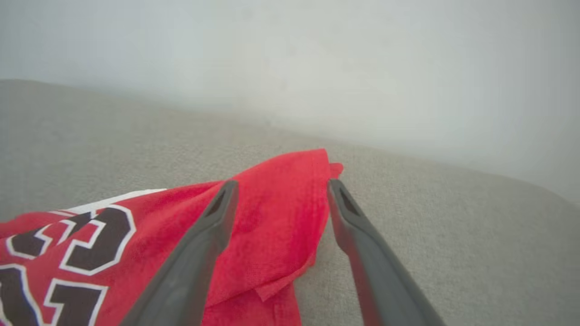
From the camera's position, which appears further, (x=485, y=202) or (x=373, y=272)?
(x=485, y=202)

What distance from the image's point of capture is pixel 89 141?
245 millimetres

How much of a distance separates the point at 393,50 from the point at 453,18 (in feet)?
0.270

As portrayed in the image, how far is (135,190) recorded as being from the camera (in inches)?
7.97

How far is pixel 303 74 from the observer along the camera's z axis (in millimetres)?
396

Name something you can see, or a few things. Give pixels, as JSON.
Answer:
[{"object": "garment", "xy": [272, 213]}]

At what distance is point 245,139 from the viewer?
26.5 centimetres

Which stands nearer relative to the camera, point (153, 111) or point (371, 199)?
point (371, 199)

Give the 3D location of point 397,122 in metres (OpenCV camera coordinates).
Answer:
(0.200, -0.110, 0.414)

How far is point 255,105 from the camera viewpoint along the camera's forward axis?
465mm

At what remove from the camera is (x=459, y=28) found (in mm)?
294

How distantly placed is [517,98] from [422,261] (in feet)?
1.171

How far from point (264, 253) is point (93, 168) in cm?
20.1

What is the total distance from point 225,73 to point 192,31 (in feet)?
0.286

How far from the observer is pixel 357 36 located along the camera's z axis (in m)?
0.334

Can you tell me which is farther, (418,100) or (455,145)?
(455,145)

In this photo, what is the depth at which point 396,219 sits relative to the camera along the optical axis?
0.653 ft

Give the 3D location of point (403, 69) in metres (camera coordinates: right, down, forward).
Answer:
(0.181, -0.178, 0.350)
